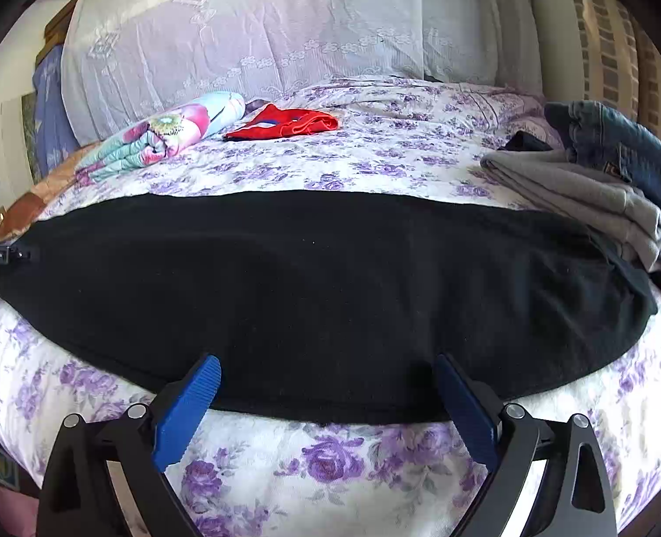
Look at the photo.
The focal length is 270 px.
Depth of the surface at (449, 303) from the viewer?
Roughly 0.122 m

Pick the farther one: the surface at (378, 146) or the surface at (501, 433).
The surface at (378, 146)

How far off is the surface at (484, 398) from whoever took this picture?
Roughly 0.068 m

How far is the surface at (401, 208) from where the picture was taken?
Roughly 0.193 m

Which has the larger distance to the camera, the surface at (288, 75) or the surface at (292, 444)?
The surface at (288, 75)

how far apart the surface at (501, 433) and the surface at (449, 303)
Roughly 0.074 m

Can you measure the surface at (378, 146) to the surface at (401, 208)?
Roughly 0.253 m

